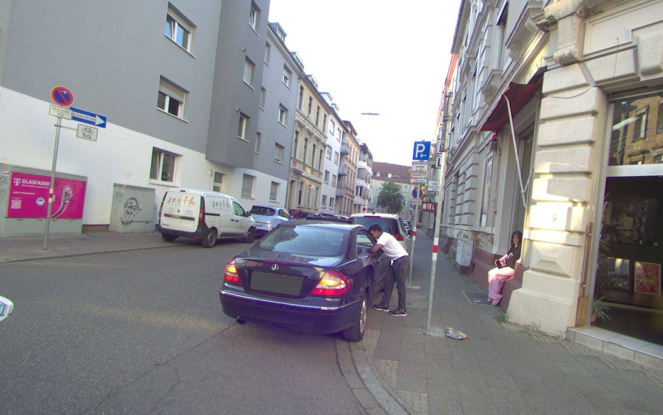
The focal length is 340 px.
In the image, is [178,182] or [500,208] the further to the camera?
[178,182]

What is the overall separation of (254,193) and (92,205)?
11.2m

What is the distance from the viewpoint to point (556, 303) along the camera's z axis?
16.1 feet

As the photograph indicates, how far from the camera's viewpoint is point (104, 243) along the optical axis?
960 centimetres

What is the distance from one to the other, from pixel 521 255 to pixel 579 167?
6.75 feet

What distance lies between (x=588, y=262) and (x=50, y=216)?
11.9m

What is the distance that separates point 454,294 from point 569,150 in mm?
3572

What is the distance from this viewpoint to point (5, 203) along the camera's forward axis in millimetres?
8011

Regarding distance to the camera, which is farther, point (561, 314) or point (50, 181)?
point (50, 181)

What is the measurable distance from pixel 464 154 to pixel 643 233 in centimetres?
666

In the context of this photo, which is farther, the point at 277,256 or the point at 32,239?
the point at 32,239

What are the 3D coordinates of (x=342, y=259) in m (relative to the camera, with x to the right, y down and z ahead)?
(0.11, 0.48, 4.04)

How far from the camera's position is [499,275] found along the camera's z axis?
6534mm

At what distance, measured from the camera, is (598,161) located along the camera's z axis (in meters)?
4.85

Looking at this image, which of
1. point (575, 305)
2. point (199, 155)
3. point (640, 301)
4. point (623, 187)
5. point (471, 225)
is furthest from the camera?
point (199, 155)

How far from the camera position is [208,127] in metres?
16.0

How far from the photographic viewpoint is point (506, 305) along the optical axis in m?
6.15

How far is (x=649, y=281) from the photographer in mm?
8266

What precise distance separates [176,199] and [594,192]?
34.4ft

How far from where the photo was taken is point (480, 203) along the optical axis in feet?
34.7

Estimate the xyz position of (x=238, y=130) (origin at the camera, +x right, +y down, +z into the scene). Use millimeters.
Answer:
(-4701, -4125, 16964)

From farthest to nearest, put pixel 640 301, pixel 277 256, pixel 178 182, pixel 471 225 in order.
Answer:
pixel 178 182 > pixel 471 225 > pixel 640 301 > pixel 277 256

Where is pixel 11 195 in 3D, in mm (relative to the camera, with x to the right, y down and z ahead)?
(-7681, -494, 8145)
